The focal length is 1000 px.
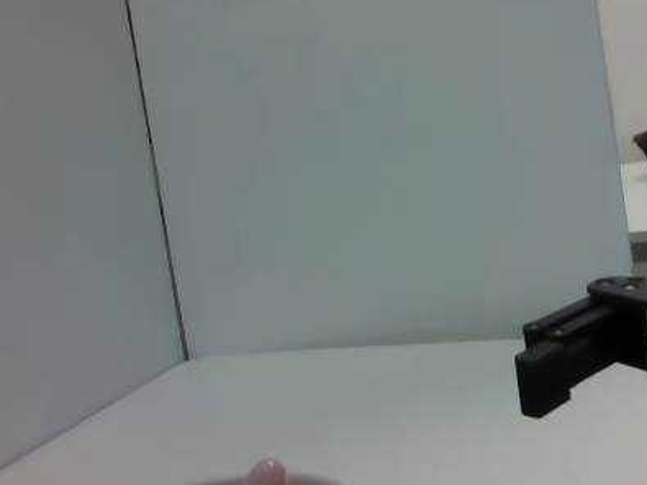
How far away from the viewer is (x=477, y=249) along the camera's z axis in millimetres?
830

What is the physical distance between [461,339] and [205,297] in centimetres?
24.3

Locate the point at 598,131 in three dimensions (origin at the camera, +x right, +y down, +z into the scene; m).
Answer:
(0.210, -0.085, 0.777)

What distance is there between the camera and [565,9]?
76.9cm

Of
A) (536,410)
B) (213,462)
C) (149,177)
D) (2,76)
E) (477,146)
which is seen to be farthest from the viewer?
(149,177)

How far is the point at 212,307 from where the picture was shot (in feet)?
3.064

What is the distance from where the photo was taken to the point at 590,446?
1.854 ft

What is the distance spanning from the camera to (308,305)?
89.6 cm

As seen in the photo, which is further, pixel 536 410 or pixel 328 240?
pixel 328 240

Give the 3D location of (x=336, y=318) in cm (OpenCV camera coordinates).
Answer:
(1.1, 6.7, 88.8)

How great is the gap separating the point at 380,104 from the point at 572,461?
0.380 meters

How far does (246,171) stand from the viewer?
894 mm

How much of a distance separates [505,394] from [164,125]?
0.412m

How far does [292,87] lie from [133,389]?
29.4 cm

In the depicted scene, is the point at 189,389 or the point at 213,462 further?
the point at 189,389

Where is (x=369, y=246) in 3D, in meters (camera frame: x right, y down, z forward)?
(0.039, 0.003, 0.864)

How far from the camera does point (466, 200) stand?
0.825 meters

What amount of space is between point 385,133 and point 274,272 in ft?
0.546

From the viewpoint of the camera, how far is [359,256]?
86.9 centimetres

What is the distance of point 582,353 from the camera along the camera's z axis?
1.120ft

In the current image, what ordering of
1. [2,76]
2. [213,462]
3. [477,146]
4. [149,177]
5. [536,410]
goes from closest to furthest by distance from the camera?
1. [536,410]
2. [213,462]
3. [2,76]
4. [477,146]
5. [149,177]

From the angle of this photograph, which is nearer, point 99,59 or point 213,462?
point 213,462

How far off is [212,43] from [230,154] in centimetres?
10.1
